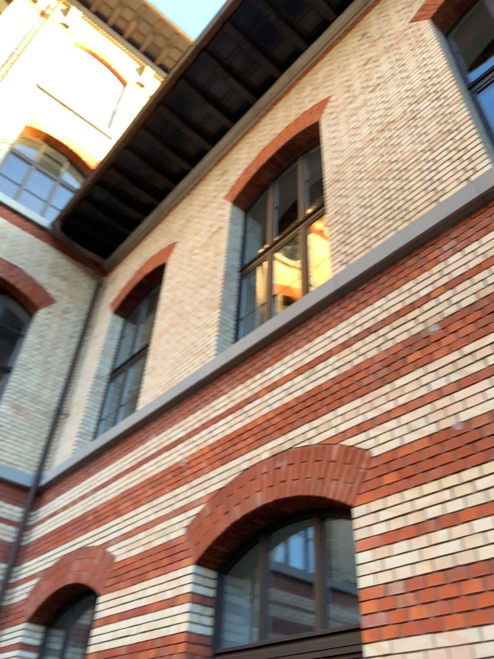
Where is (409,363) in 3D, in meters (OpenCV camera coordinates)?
(1.11, 0.27, 3.72)

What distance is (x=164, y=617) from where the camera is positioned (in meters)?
4.36

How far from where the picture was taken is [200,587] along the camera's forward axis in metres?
4.52

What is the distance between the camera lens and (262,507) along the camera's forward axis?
423 centimetres

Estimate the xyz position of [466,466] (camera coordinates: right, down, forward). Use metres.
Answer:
(1.22, 0.79, 3.05)

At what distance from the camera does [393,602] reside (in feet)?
9.79

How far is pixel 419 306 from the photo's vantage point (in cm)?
390

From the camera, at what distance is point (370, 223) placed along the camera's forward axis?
479 cm

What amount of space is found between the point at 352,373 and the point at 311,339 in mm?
668

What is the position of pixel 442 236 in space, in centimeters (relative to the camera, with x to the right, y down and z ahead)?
(144, -63, 403)

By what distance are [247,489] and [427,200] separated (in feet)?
8.88

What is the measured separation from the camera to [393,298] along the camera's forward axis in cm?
414

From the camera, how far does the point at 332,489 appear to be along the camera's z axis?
371cm

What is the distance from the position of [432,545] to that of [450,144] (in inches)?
122

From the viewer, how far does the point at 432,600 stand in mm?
2832

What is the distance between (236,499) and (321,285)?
1.95 m
